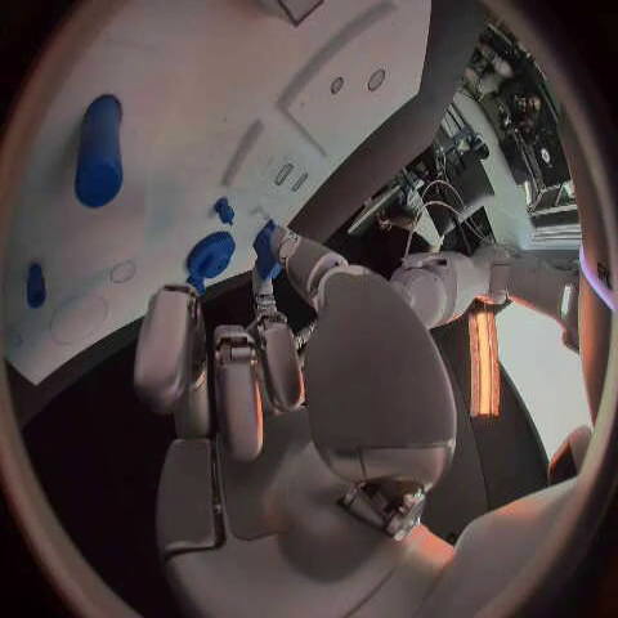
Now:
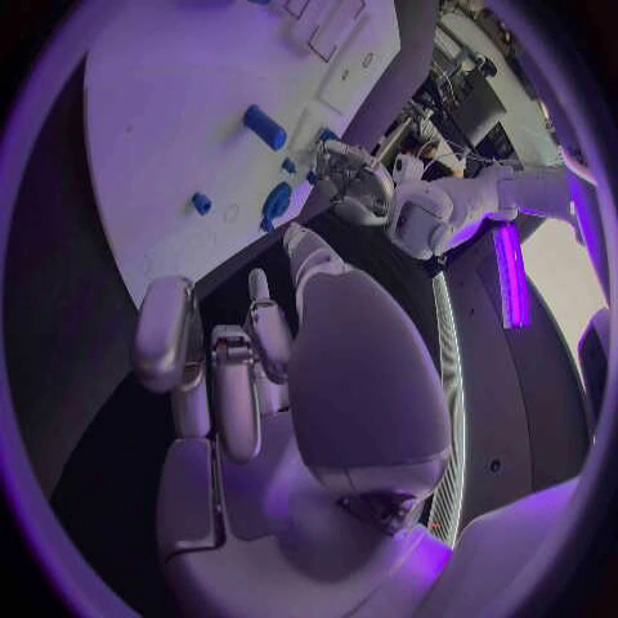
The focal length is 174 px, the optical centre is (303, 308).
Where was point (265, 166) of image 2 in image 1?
[176, 208]
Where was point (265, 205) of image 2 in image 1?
[190, 258]
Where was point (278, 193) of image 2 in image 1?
[211, 245]
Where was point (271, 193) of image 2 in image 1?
[198, 244]
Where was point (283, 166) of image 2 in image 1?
[217, 210]
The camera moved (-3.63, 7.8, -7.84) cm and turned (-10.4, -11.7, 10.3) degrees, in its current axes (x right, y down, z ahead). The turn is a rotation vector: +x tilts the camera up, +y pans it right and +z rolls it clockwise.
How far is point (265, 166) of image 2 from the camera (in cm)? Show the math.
Same point in image 1: (176, 208)
Lens distortion: too large to triangulate
Estimated depth ≈ 18.5 cm
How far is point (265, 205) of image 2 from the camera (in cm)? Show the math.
Same point in image 1: (190, 258)
Lens distortion: too large to triangulate
Estimated depth ≈ 25.4 cm
